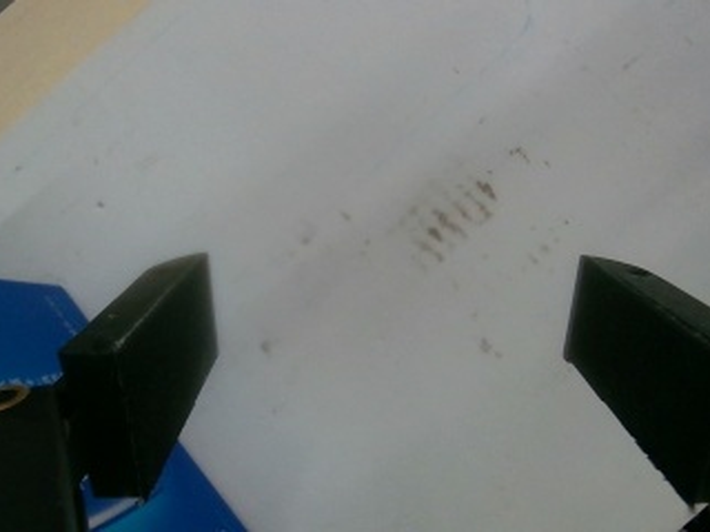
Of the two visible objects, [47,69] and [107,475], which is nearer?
[107,475]

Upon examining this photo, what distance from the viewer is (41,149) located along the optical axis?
33.9 cm

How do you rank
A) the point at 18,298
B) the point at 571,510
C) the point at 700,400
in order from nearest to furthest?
the point at 700,400 → the point at 18,298 → the point at 571,510

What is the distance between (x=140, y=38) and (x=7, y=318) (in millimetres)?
214

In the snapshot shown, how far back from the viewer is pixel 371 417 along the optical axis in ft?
1.024

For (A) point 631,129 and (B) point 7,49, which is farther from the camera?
(B) point 7,49

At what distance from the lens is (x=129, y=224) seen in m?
0.331

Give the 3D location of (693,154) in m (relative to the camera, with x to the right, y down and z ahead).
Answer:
(0.220, -0.073, 0.316)

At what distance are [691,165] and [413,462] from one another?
0.864ft

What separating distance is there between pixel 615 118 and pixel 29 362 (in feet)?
1.244

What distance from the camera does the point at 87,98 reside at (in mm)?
340

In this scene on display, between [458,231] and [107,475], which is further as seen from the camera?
[458,231]

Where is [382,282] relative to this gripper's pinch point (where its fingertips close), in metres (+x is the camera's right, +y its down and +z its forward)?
(0.011, 0.003, 0.205)

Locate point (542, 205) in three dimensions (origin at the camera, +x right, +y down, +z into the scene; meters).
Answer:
(0.123, -0.040, 0.318)

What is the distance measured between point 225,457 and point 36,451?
0.284 metres

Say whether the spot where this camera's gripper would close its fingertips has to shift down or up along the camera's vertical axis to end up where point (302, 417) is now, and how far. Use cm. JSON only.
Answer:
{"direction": "down", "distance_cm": 9.2}

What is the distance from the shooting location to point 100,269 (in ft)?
1.080

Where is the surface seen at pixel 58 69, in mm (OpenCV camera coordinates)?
(-218, -145, 348)

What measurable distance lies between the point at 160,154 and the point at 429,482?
28.5cm

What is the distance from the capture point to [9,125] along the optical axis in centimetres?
34.3

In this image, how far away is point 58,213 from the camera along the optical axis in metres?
0.334

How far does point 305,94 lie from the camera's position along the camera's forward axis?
332 millimetres

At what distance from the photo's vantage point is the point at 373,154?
326mm

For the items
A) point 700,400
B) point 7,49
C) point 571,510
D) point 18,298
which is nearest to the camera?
point 700,400

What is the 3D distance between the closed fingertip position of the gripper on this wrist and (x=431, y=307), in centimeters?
20.8

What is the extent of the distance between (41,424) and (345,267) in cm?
26.4

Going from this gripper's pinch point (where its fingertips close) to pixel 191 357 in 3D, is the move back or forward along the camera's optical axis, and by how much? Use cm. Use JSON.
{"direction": "back", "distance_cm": 2.2}
